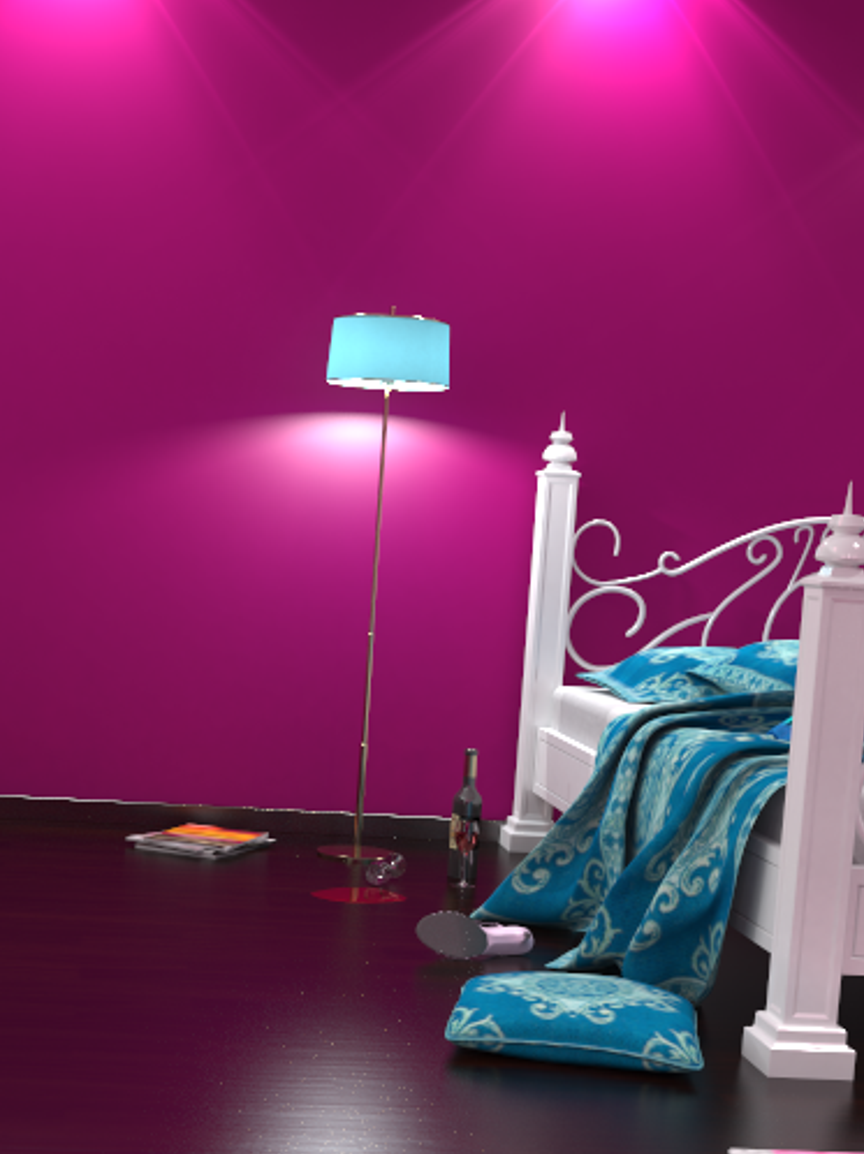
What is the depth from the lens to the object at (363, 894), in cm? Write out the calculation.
Edge pixels: (313, 895), (403, 895)
Real span across the line of sight ≈ 20.3 cm
Span in pixels = 403 − 313 = 90 px
Focal length ≈ 2050 px
Depth = focal length × real span ÷ span in pixels = 2050 × 20.3 ÷ 90 = 462.4 cm
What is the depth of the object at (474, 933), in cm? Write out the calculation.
Edge pixels: (416, 928), (531, 951)
Real span across the line of sight ≈ 22.9 cm
Span in pixels = √((531 − 416)² + (951 − 928)²) = 117 px
Depth = focal length × real span ÷ span in pixels = 2050 × 22.9 ÷ 117 = 401.2 cm
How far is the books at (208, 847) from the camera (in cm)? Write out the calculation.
Edge pixels: (128, 843), (270, 845)
Real span across the line of sight ≈ 35.5 cm
Span in pixels = √((270 − 128)² + (845 − 843)²) = 142 px
Depth = focal length × real span ÷ span in pixels = 2050 × 35.5 ÷ 142 = 512.5 cm
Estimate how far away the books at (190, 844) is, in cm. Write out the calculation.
Edge pixels: (134, 833), (262, 847)
Real span across the line of sight ≈ 32.1 cm
Span in pixels = √((262 − 134)² + (847 − 833)²) = 129 px
Depth = focal length × real span ÷ span in pixels = 2050 × 32.1 ÷ 129 = 510.1 cm
